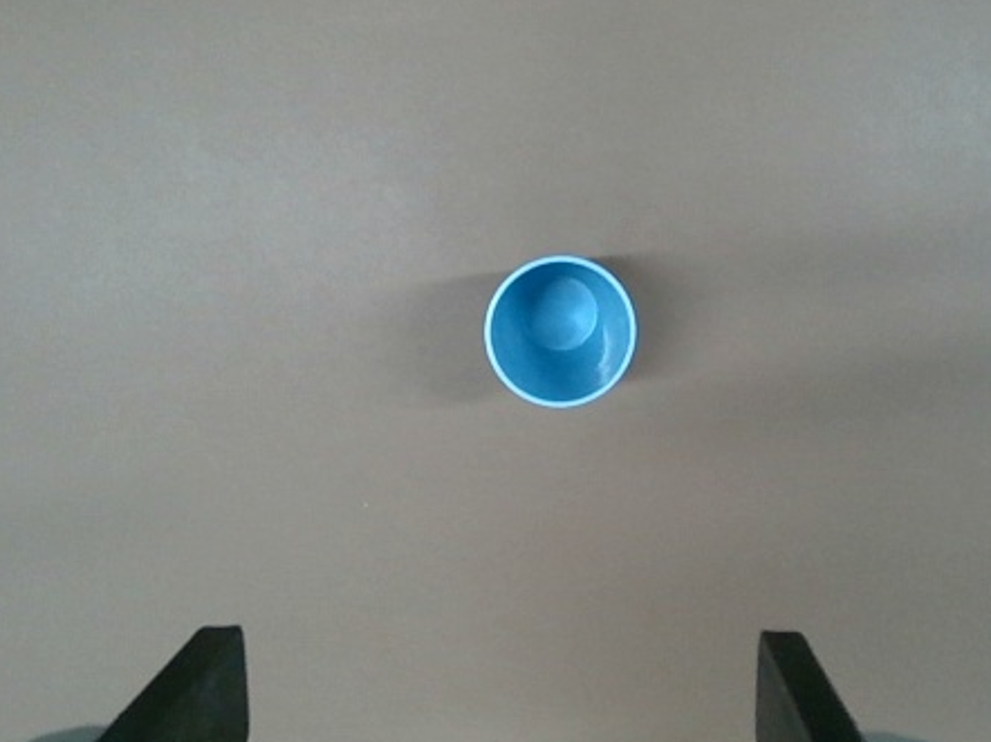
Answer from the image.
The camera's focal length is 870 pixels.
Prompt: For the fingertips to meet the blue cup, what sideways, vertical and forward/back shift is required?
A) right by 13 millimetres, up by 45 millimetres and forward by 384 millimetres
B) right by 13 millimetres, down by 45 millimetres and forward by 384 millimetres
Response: A) right by 13 millimetres, up by 45 millimetres and forward by 384 millimetres

